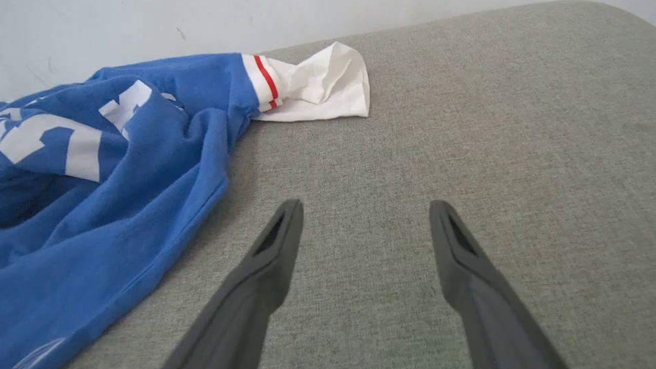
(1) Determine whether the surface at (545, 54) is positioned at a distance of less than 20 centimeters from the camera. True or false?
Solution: false
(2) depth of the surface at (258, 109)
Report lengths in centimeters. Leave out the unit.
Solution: 25.3
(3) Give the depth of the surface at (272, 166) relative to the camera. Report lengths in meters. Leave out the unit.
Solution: 0.227
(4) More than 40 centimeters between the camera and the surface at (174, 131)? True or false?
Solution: false
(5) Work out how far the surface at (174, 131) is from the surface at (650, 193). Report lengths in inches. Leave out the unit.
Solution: 10.9
